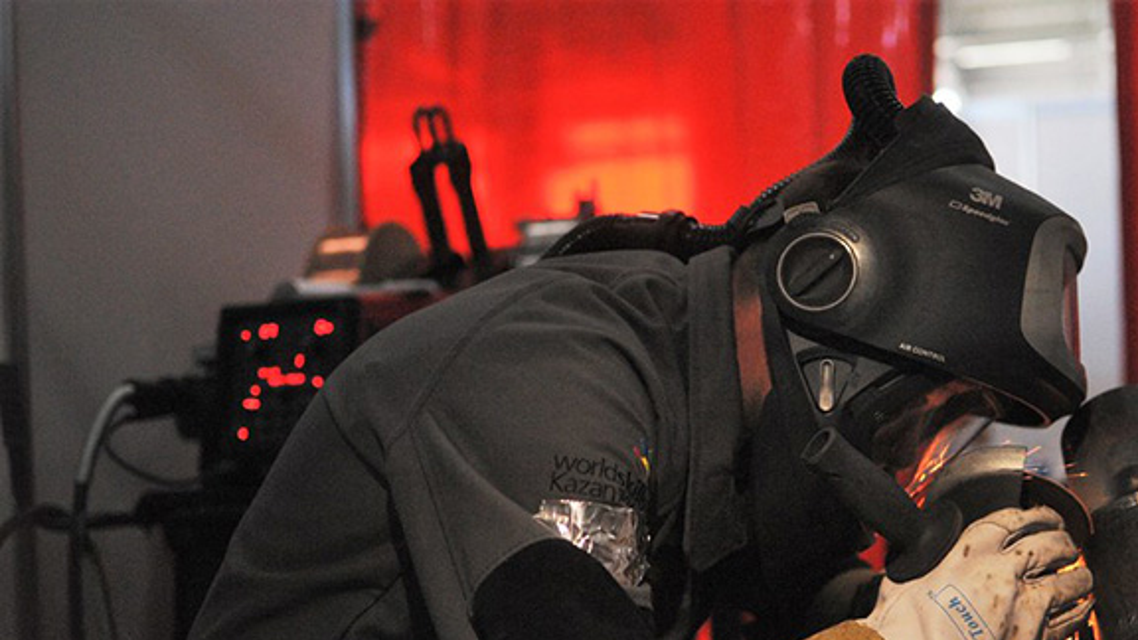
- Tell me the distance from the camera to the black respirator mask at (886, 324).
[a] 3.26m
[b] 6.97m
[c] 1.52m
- c
